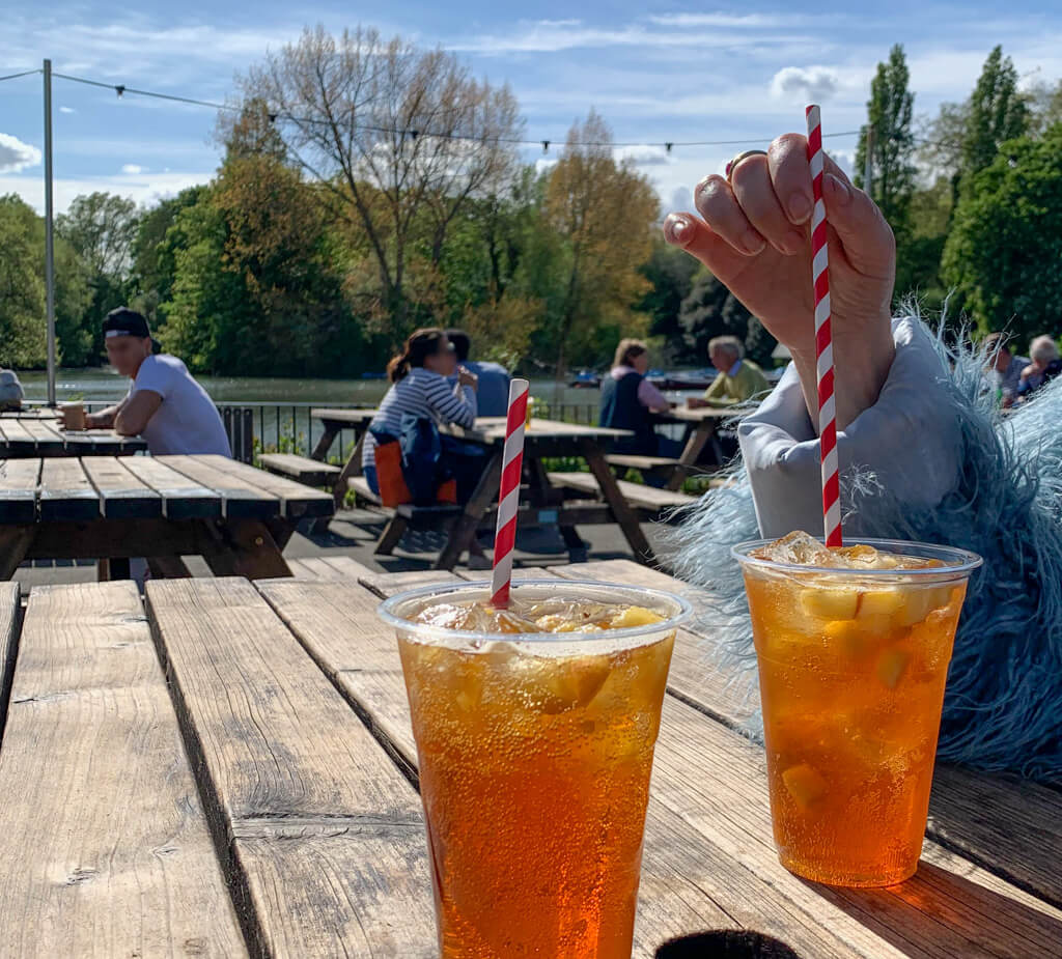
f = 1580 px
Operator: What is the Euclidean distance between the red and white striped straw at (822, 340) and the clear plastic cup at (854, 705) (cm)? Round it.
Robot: Close to 15 cm.
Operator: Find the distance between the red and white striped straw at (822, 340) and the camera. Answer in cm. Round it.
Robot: 64 cm or so.
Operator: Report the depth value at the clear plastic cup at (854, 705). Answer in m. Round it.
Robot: Close to 0.59 m.
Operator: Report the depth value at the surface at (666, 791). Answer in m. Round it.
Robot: Around 0.66 m.
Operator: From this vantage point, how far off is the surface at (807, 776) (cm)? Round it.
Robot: Somewhere near 59 cm.
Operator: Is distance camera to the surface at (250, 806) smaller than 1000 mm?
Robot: Yes.
